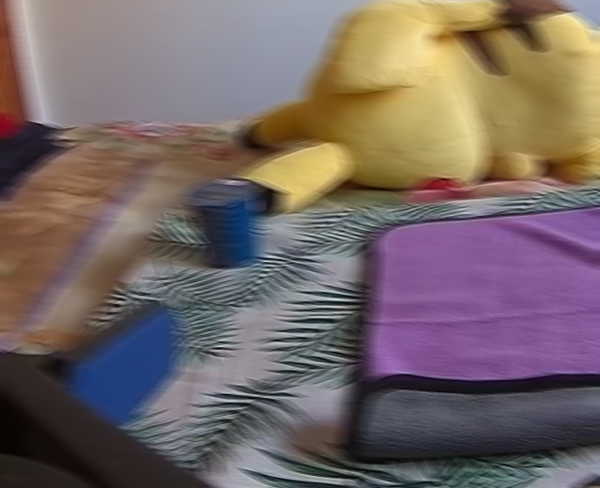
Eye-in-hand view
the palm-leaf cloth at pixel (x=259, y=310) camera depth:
54.6 cm
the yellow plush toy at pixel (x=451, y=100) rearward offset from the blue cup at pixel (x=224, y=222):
14.8 cm
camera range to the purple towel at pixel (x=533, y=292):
49.5 cm
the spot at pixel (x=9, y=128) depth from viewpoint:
96.8 cm
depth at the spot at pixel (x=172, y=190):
84.4 cm
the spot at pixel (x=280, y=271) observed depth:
60.1 cm
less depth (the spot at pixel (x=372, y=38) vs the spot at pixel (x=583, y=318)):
the spot at pixel (x=583, y=318)
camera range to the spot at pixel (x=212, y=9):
177.9 cm
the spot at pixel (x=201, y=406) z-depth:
43.6 cm
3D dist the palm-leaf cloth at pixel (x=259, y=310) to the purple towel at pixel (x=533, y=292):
21.5 cm
